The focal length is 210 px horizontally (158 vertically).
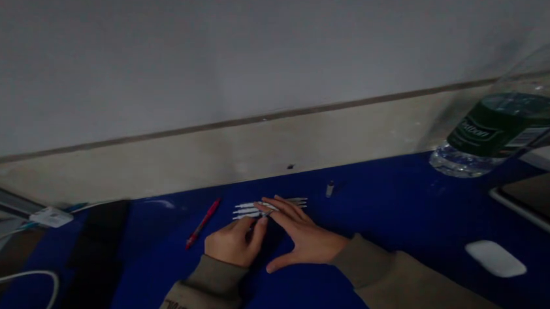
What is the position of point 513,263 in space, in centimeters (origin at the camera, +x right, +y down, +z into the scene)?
(32.0, 19.5, 27.6)

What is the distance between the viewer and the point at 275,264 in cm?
27.9

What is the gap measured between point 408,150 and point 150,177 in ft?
1.948

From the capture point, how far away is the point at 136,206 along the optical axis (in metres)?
0.449

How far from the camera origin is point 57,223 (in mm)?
416

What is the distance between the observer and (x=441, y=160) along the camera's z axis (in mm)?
454

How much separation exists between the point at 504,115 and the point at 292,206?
36.5 centimetres

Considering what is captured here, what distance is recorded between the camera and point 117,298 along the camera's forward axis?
284mm

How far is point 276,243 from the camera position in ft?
0.982

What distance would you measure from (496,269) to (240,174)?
450mm

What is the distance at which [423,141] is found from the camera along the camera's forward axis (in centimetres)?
51.7

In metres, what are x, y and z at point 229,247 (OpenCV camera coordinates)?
(-0.063, 0.169, 0.270)

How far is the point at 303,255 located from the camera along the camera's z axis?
0.280 m

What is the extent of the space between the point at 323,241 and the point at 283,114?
0.891 feet

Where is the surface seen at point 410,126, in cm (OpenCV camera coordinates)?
(28.1, -7.3, 47.4)

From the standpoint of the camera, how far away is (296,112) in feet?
1.245

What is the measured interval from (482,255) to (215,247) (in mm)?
374
